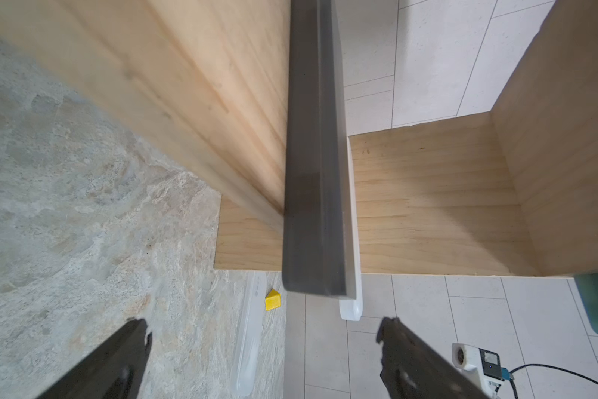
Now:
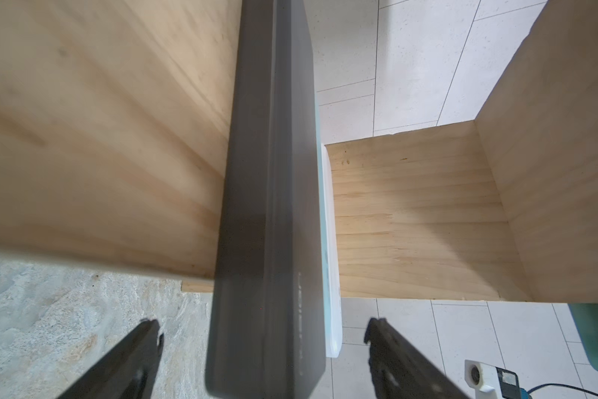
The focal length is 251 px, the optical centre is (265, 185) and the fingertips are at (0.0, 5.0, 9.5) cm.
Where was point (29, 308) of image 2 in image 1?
[103, 265]
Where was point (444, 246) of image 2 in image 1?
[459, 228]
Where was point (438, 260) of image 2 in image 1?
[453, 240]
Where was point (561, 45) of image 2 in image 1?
[564, 38]
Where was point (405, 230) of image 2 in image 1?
[422, 213]
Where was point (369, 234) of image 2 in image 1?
[388, 217]
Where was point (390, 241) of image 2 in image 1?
[407, 223]
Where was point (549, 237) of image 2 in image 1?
[556, 213]
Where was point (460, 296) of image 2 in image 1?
[472, 271]
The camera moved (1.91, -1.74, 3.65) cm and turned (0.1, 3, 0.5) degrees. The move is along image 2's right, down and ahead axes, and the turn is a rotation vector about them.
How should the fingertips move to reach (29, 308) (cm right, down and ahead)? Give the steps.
In image 1: (103, 265)
Lens distortion: small
With the camera's turn undone = (103, 265) rotated by (-0.1, -3, -0.5) degrees = (84, 270)
Parallax in x = 84 - 29 = 55 px
Pixels from centre = 84 - 265 = -181 px
Depth = (focal length · move right - pixels from centre · move ahead) / parallax = (251 · 1.91 - (-181) · 3.65) / 55 = (479.41 - (-660.65)) / 55 = 1140.06 / 55 = 20.7 cm
Right of the camera ≈ -19.4 cm
Down from the camera ≈ 9.4 cm
Offset = (right, down, depth) - fingertips = (-19.4, 9.4, 20.7) - (0.0, 5.0, 9.5) = (-19.4, 4.4, 11.2) cm
Between the fingers? no
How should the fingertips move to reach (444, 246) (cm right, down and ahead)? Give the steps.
In image 1: (459, 228)
Lens distortion: small
With the camera's turn undone = (459, 228) rotated by (-0.1, -3, -0.5) degrees = (439, 225)
Parallax in y = 225 - 246 = -21 px
Pixels from centre = 225 - 185 = 40 px
Depth = (focal length · move down - pixels from centre · move ahead) / parallax = (251 · (-1.74) - 40 · 3.65) / (-21) = (-436.74 - 146) / (-21) = -582.74 / (-21) = 27.7 cm
Right of the camera ≈ 19.8 cm
Down from the camera ≈ 6.3 cm
Offset = (right, down, depth) - fingertips = (19.8, 6.3, 27.7) - (0.0, 5.0, 9.5) = (19.8, 1.3, 18.2) cm
Between the fingers? no
